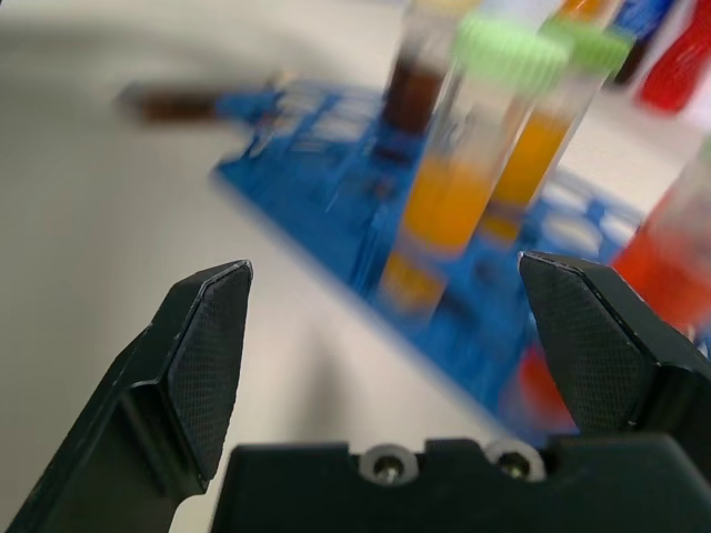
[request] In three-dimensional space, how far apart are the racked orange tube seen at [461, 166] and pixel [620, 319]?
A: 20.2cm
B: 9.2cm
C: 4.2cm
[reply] B
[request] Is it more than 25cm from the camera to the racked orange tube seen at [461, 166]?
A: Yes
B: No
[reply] B
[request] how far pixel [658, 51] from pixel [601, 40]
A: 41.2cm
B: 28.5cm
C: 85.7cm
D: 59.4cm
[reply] D
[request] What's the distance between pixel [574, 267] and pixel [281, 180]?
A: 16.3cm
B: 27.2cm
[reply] A
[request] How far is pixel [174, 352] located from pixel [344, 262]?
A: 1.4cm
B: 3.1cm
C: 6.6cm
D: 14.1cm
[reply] D
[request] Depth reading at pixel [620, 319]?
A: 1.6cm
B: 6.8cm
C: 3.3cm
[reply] B
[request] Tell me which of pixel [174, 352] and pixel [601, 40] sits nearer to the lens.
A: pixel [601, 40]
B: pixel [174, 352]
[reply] B
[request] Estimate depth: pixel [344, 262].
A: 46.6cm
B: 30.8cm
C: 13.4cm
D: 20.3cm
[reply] D
